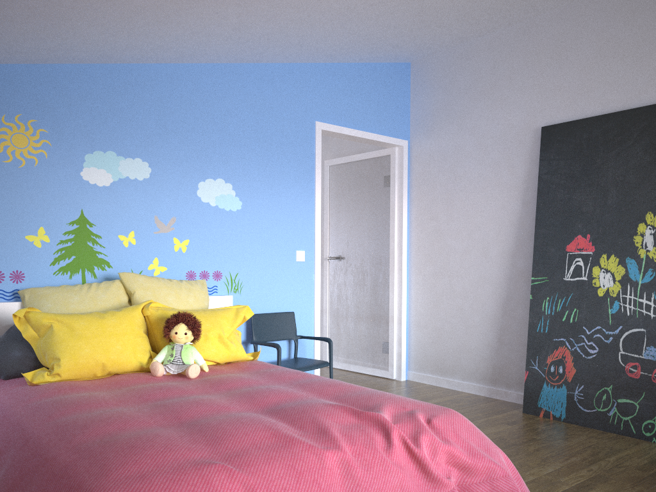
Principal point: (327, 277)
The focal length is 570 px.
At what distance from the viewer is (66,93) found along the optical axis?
324cm

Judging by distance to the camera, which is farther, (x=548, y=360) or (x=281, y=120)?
(x=281, y=120)

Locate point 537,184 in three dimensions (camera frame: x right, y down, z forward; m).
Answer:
(1.51, -0.67, 4.10)

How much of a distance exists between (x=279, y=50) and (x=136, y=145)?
3.75 ft

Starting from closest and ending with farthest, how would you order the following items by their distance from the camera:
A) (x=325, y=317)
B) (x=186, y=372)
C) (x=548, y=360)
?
(x=186, y=372)
(x=548, y=360)
(x=325, y=317)

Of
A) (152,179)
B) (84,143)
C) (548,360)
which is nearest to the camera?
(84,143)

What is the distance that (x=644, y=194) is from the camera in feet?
11.3

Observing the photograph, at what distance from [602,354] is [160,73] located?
10.8 ft

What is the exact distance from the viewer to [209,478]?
1569mm

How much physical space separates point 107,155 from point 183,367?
144 centimetres

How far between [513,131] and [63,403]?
3.53 metres

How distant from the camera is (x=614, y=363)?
3.50 metres

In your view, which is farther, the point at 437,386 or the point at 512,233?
the point at 437,386

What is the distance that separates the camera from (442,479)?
1.94 metres

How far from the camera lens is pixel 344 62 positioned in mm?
4539

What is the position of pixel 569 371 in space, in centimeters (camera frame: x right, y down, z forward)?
(158, 62, 371)

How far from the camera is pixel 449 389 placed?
470 centimetres

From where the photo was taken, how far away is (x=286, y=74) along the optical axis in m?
4.20

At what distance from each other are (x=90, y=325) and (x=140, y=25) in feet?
4.91

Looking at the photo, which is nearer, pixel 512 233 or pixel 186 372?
pixel 186 372

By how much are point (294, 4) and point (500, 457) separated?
7.72ft

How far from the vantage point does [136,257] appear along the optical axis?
351cm

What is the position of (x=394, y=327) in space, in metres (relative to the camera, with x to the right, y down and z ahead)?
(0.60, 0.44, 5.06)
